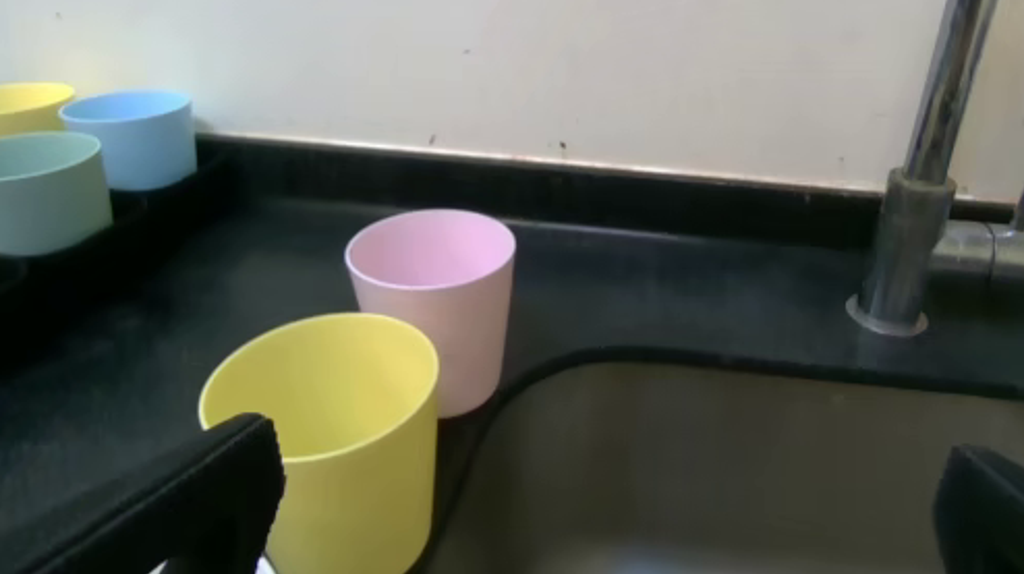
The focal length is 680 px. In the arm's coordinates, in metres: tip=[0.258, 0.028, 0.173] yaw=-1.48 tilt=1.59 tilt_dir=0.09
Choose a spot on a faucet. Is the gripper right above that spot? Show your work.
Faucet: at (956, 98)
Going straight down, the gripper lands: below the image
Error right in the image ≈ 0.175 m
Error up in the image ≈ 0.277 m
Image right, in the arm's axes = (cos(yaw), sin(yaw)) = (cos(-1.48), sin(-1.48)) = (0.091, -0.996)
Image up, in the arm's axes = (-sin(yaw), cos(yaw)) = (0.996, 0.091)
Move = error right * image right + error up * image up = 0.175 * (0.091, -0.996) + 0.277 * (0.996, 0.091) = (0.292, -0.149) m
Goal = tip + move = (0.258, 0.028) + (0.292, -0.149) = (0.550, -0.121) m
Distance to move = sqrt(0.292^2 + (-0.149)^2) = 0.328 m
Lined up (within 0.02 m)? 0.328 >= 0.02, so no
